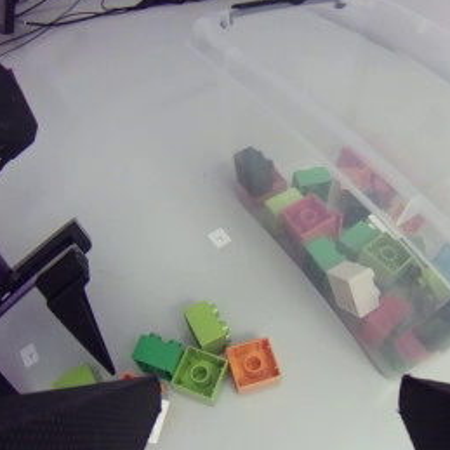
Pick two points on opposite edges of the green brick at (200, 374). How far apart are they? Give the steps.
Physical size ≈ 3.3 cm
Edge pixels: (177, 366), (221, 382)
Size in the image = sqrt((221 - 177)^2 + (382 - 366)^2) = 47 px
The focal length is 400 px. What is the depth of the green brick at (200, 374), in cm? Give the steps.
Depth = focal length * physical size / size in the image = 400 * 3.3 / 47 = 28.1 cm
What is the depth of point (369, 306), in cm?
25.5
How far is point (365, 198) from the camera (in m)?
0.163
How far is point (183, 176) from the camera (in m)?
0.389
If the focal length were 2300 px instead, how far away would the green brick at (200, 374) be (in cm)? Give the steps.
Depth = focal length * physical size / size in the image = 2300 * 3.3 / 47 = 161.5 cm
